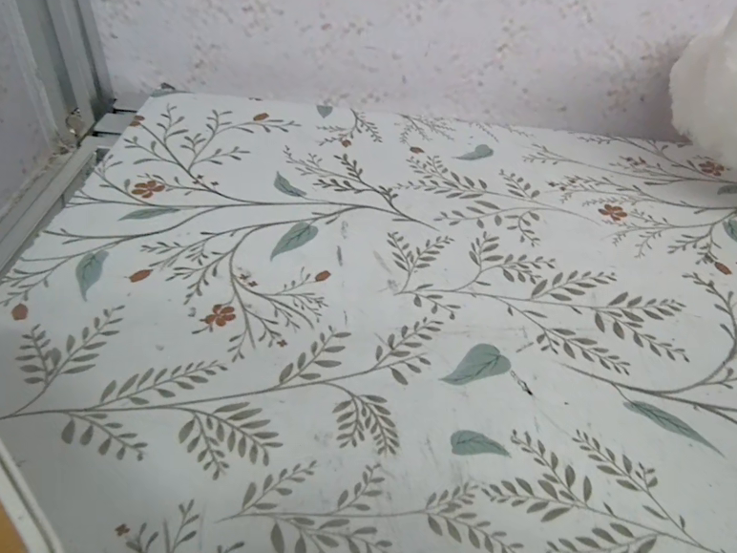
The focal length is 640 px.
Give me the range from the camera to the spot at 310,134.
15.9 in

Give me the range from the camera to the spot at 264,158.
15.0 in

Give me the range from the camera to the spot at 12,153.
16.2 in

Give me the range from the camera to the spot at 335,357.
10.6 in

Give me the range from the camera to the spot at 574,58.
16.6 in

